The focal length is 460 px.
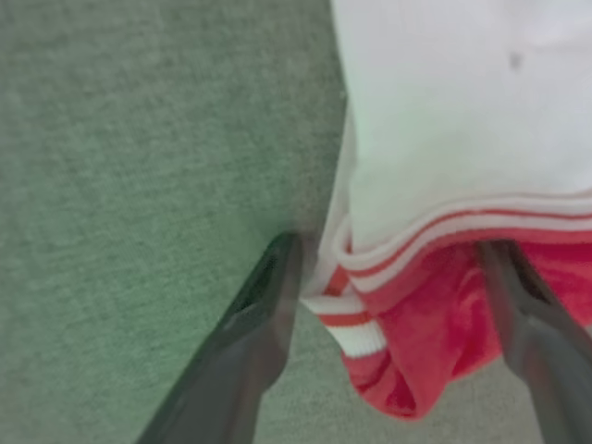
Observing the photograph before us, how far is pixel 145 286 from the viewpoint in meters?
0.101

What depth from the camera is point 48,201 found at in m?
0.091

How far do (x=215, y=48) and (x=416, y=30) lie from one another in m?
0.034

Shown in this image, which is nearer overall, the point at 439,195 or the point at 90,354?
the point at 439,195

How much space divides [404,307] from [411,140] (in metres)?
0.041

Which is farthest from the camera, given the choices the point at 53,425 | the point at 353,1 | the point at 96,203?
the point at 53,425

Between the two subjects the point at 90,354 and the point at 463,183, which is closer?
the point at 463,183

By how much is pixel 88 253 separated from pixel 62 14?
0.142ft

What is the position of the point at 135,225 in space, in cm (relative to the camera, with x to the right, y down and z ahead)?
(-2.9, 0.0, 9.3)

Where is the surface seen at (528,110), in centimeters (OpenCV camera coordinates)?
(4.3, -2.1, 7.8)

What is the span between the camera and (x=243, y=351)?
0.250 ft

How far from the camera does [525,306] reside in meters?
0.073

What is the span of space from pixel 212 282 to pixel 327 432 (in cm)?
6.9

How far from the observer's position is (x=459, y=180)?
0.086 metres

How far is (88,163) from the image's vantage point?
0.288 feet

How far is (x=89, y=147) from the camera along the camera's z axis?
0.283 feet

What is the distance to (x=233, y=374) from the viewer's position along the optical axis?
0.074 meters

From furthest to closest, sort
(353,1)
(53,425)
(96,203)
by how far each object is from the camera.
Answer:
(53,425) → (96,203) → (353,1)

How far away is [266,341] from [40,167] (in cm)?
5.0

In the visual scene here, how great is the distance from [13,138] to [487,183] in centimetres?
8.5

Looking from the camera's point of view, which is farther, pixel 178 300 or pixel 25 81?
pixel 178 300

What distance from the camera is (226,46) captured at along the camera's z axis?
77 millimetres

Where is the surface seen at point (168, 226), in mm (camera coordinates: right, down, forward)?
(-23, 1, 94)
